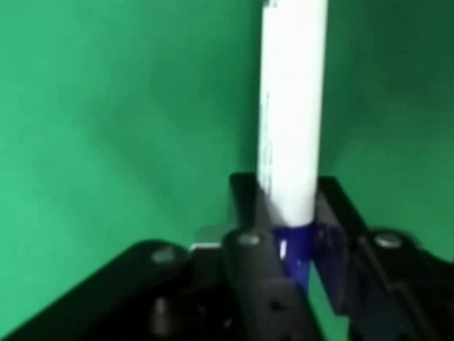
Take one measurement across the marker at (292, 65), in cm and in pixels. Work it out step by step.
Physical span ~ 1.5 cm
Edges: (261, 64), (323, 67)
Span in pixels = sqrt((323 - 261)**2 + (67 - 64)**2) = 62 px
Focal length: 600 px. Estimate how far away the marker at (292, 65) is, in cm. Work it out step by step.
Depth = focal length * physical span / span in pixels = 600 * 1.5 / 62 = 14.5 cm
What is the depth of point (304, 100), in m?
0.151
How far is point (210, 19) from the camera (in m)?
0.179
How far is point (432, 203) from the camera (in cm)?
20.0
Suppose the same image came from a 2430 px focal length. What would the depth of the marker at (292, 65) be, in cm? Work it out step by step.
Depth = focal length * physical span / span in pixels = 2430 * 1.5 / 62 = 58.8 cm
